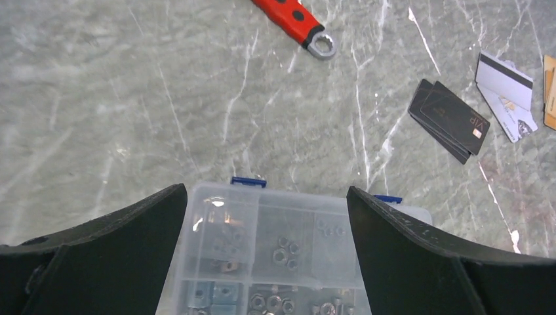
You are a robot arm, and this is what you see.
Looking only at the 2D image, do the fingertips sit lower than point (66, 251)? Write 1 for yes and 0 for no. 0
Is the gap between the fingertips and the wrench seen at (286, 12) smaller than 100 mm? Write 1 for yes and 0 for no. 0
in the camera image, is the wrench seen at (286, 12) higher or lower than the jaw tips higher
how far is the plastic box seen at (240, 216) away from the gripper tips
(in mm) 71
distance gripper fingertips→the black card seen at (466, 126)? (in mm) 298
